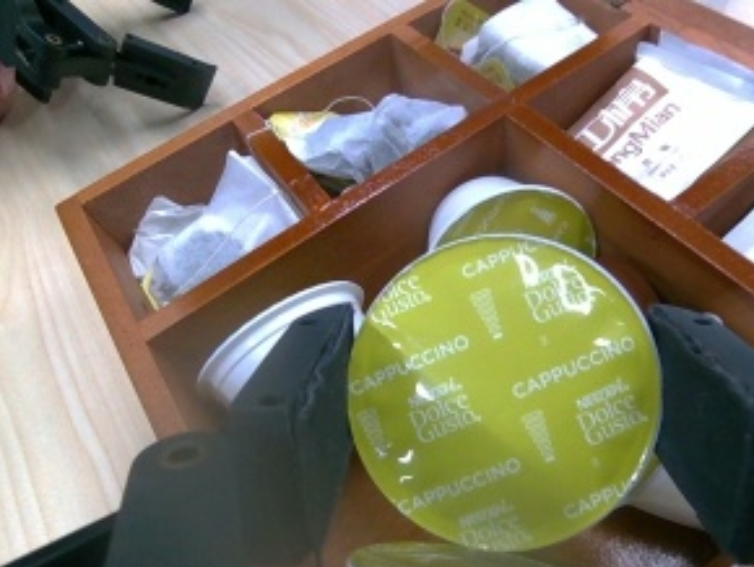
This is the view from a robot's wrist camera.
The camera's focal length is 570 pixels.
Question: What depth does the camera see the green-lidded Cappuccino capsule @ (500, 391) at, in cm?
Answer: 8.7 centimetres

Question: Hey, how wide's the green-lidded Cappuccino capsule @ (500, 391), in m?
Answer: 0.048 metres

